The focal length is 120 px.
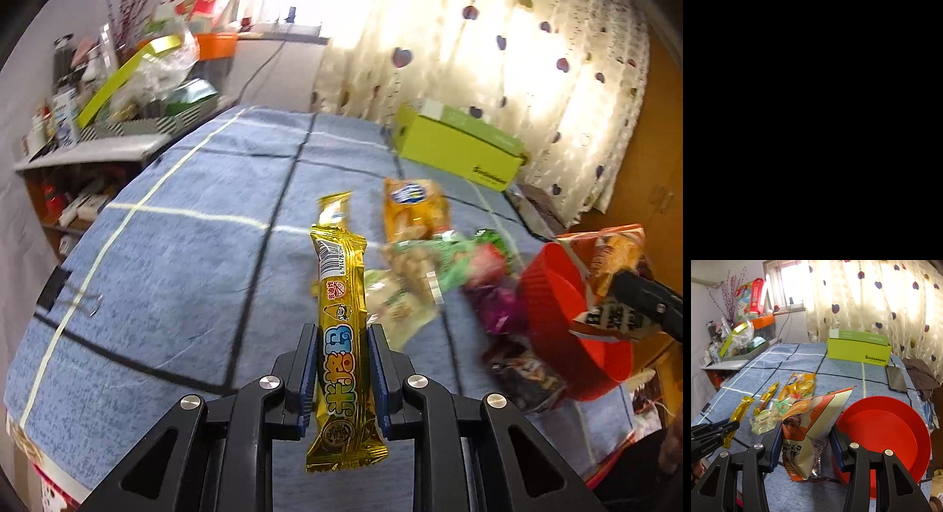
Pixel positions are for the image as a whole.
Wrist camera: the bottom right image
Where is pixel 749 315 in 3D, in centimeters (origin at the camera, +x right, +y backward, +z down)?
(-44.5, -61.6, -49.4)

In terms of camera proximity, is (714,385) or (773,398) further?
(714,385)

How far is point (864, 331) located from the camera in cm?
69.5

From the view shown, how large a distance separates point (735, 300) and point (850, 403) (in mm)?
1192

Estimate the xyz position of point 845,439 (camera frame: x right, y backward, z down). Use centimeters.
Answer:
(2.3, -8.4, 4.1)

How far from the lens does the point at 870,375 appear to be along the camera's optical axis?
1.317ft

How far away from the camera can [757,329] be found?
69.5 cm

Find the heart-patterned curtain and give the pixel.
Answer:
[883,299]

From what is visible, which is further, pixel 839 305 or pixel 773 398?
pixel 839 305

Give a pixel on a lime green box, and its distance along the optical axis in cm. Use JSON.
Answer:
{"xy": [858, 351], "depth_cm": 45.3}

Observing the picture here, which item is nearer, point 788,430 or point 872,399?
point 788,430

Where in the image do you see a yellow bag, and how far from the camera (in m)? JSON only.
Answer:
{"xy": [799, 385], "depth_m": 0.312}

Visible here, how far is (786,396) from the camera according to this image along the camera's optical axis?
0.999 ft

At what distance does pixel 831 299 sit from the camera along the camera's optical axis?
1.920 feet

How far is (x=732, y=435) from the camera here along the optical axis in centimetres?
18.2

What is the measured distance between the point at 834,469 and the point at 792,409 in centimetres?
15.2

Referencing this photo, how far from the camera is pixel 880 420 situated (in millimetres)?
250

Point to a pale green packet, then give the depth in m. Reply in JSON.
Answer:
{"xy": [763, 422], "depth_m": 0.247}

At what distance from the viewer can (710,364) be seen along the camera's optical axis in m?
0.681

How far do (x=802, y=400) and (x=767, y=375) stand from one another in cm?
36.1

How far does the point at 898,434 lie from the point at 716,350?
104.4 centimetres

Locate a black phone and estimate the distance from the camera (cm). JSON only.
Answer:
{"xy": [896, 379], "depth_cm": 36.9}

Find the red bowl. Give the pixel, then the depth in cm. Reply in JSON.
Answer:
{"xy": [893, 428], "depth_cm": 22.9}
